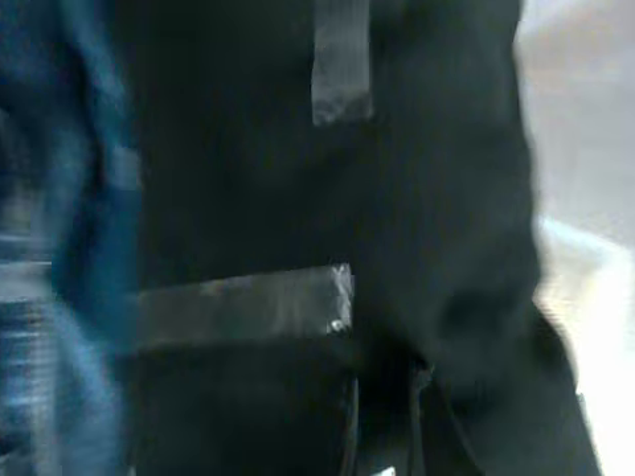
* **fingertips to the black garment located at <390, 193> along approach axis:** 6.2 cm
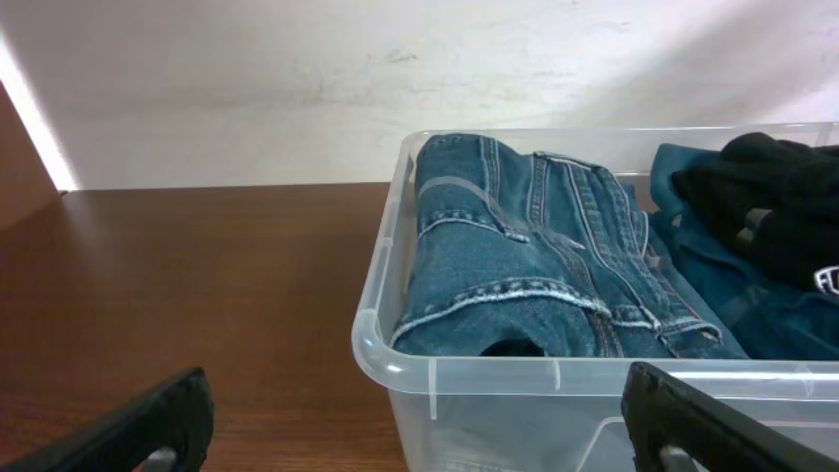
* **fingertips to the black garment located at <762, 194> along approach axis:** 20.5 cm
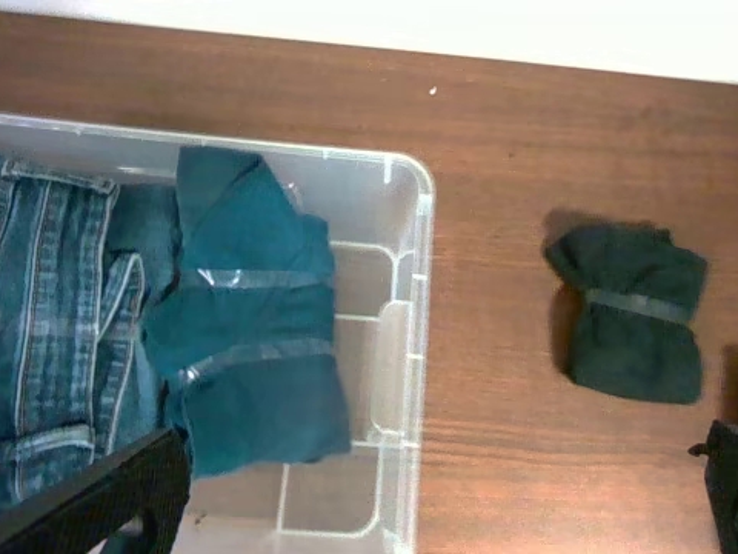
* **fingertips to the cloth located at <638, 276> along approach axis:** 34.6 cm
